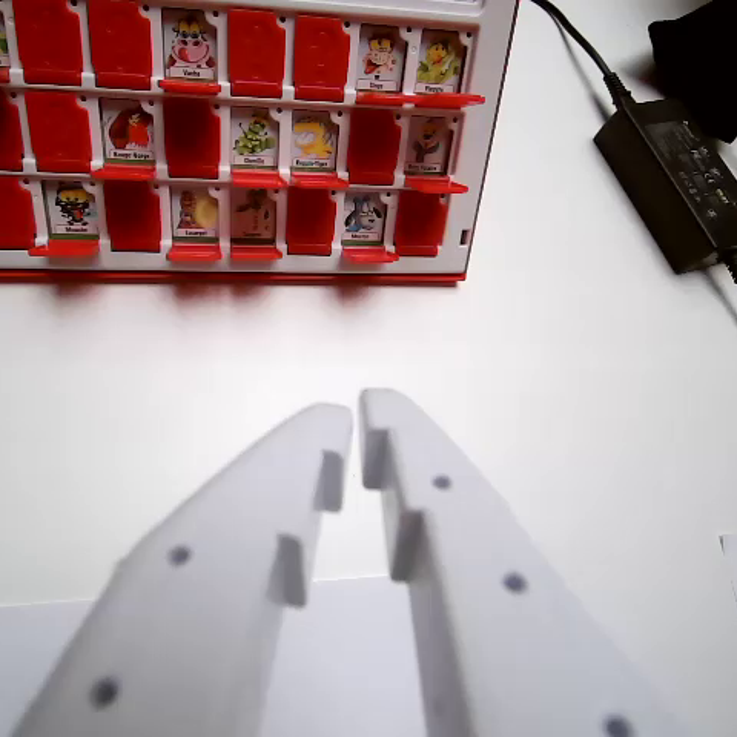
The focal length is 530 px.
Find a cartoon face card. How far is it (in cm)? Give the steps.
Pixel: (191, 37)
Endpoints: (165, 43), (215, 43)
Size in pixels = 215 - 165 = 50 px
Actual size ≈ 2.3 cm
Distance from the camera = focal length * actual size / size in pixels = 530 * 2.3 / 50 = 24.4 cm
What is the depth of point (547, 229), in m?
0.351
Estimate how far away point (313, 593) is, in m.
0.245
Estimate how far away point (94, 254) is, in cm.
27.7
